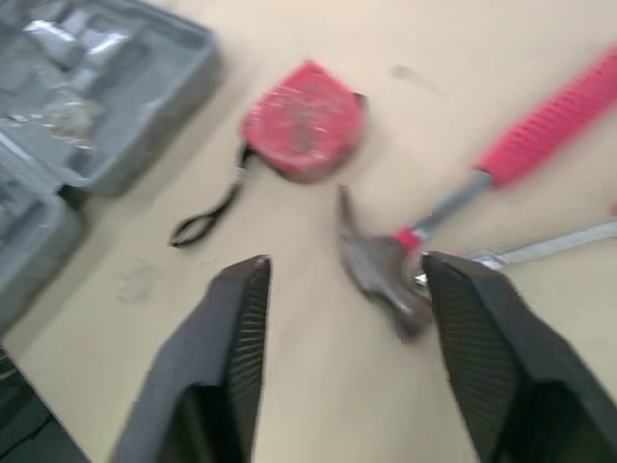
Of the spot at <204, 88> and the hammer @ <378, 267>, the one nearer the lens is the hammer @ <378, 267>.
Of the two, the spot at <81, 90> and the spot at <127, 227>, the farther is the spot at <81, 90>.
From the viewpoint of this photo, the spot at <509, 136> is 0.16 m away.
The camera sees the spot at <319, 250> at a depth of 0.17 m.
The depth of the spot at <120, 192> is 0.21 m.
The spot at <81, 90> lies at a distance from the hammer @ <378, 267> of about 0.23 m.
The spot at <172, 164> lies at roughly 0.21 m from the camera.
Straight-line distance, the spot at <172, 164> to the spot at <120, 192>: 0.03 m.
